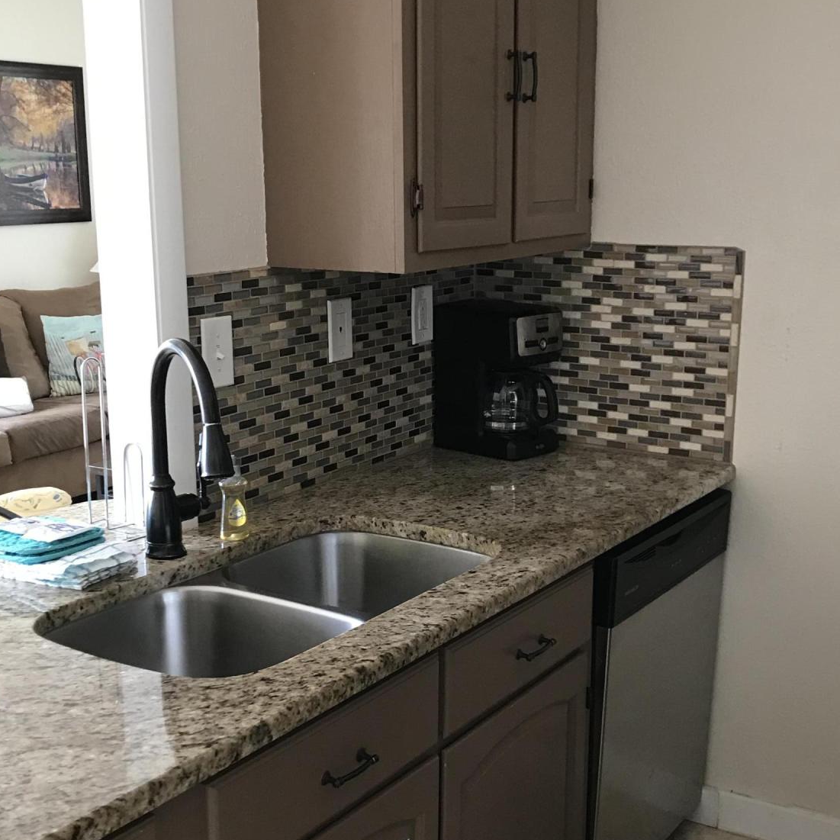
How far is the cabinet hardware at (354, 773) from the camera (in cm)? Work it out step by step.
Endpoints: (323, 787), (374, 753)
True size ~ 7.9 cm
Size in the image = sqrt((374 - 323)**2 + (787 - 753)**2) = 61 px
Focal length ~ 1230 px
Depth = focal length * true size / size in the image = 1230 * 7.9 / 61 = 159.3 cm
